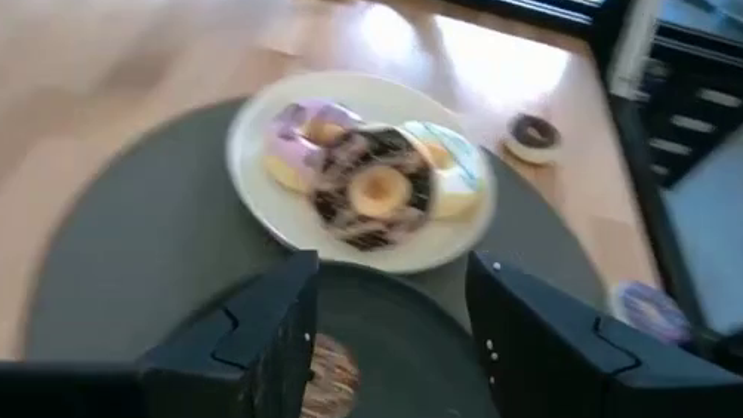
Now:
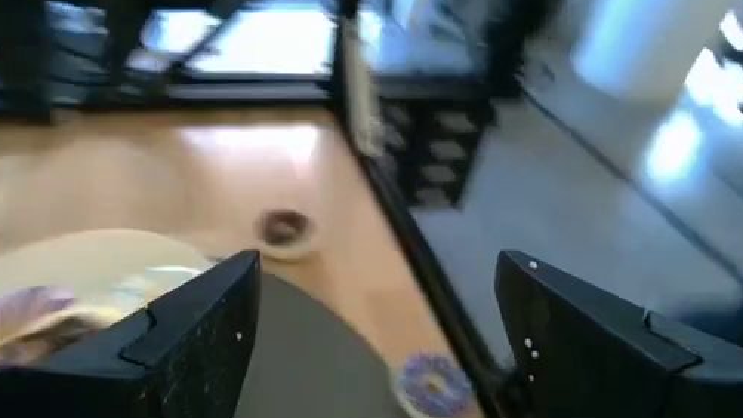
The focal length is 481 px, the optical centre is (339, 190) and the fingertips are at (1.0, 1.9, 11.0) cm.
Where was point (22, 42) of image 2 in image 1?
out of view
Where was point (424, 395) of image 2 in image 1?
[639, 315]
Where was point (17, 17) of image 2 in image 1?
out of view
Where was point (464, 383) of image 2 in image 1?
[678, 320]
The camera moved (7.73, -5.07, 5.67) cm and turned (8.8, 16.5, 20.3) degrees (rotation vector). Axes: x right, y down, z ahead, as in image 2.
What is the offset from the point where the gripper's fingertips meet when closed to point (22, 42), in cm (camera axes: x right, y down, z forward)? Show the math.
In image 1: out of view, so can't triangulate
Depth by eye ~ 21.6 cm
Right of the camera ~ -14.4 cm
Down from the camera ~ -6.7 cm
Offset = (right, down, depth) - fingertips = (-14.4, -6.7, 21.6) - (1.0, 1.9, 11.0) = (-15.4, -8.6, 10.6) cm
Between the fingers? no
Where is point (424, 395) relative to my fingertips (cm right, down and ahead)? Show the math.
In image 1: (639, 315)
Lens distortion: small
Corrected for the turn = (639, 315) rotated by (-8.8, -16.5, -20.3) degrees = (514, 294)
Shift in y = 294 - 395 = -101 px
Pixels from centre = 294 - 190 = 104 px
Depth = (focal length * move down - pixels from centre * move ahead) / shift = (481 * (-5.07) - 104 * 5.67) / (-101) = (-2438.67 - 589.68) / (-101) = -3028.35 / (-101) = 30.0 cm
Right of the camera = (x - centre x) * depth / focal length = (424 - 339) * 30.0 / 481 = 5.3 cm
Down from the camera = (y - centre y) * depth / focal length = (395 - 190) * 30.0 / 481 = 12.8 cm
Offset = (right, down, depth) - fingertips = (5.3, 12.8, 30.0) - (1.0, 1.9, 11.0) = (4.3, 10.9, 19.0) cm
Between the fingers? no
